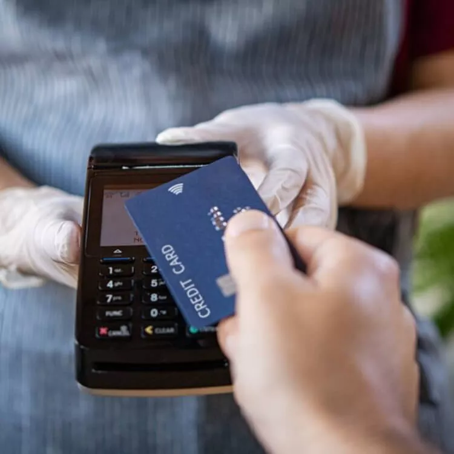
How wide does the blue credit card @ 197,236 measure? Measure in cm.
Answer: around 7.7 cm
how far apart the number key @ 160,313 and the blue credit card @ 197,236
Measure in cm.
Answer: around 4.5 cm
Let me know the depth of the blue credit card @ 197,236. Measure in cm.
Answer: around 46.8 cm
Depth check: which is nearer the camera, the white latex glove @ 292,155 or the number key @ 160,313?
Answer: the number key
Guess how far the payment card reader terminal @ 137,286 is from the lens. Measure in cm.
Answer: around 49.0 cm
